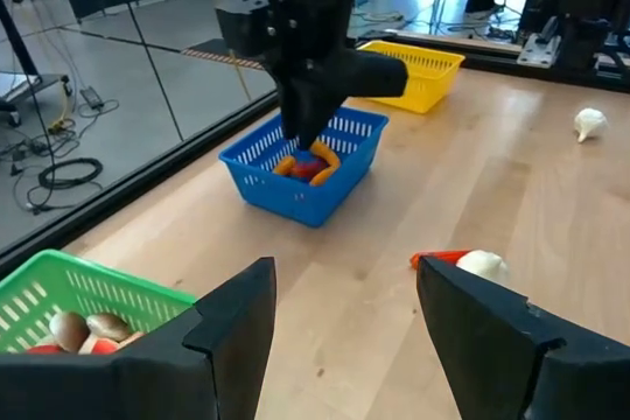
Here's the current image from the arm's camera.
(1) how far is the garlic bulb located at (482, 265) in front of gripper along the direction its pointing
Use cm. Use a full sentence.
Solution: To be level with the garlic bulb located at (482, 265), the gripper must still advance 15.3cm.
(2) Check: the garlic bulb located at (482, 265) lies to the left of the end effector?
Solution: No
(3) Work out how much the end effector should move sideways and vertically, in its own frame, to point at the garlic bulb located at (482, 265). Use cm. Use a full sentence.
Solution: The alignment correction needed for the garlic bulb located at (482, 265) in the gripper's own frame is 11.7cm to the right and 7.5cm down.
